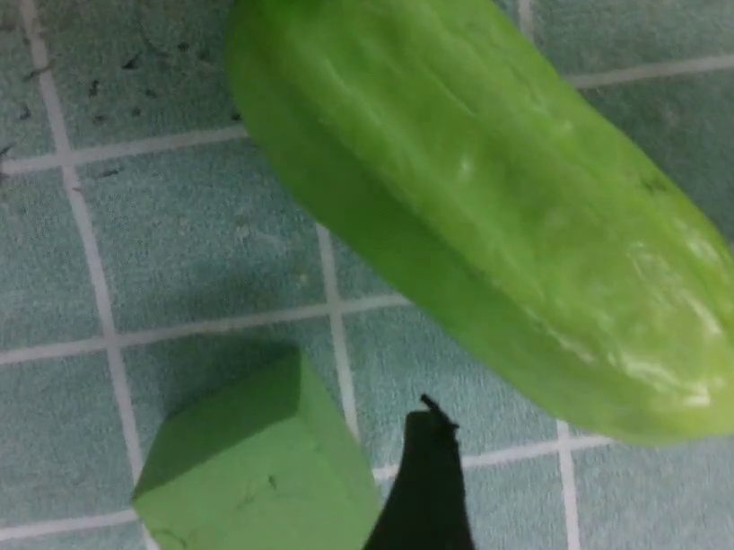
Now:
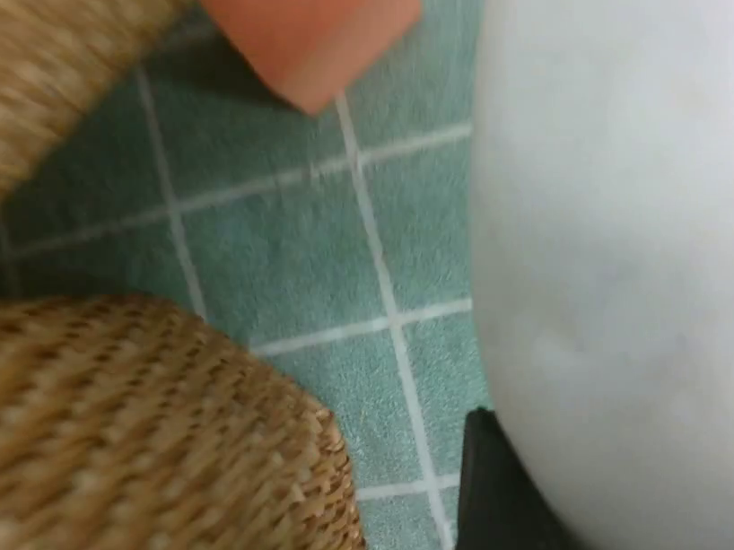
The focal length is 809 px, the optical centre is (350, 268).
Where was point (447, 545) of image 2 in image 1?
moved
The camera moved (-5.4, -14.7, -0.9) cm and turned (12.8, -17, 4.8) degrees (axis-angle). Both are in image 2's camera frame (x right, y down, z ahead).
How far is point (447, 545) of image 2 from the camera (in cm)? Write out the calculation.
Match in image 1: it moved, so can't triangulate
Estimated depth ~ 8.4 cm
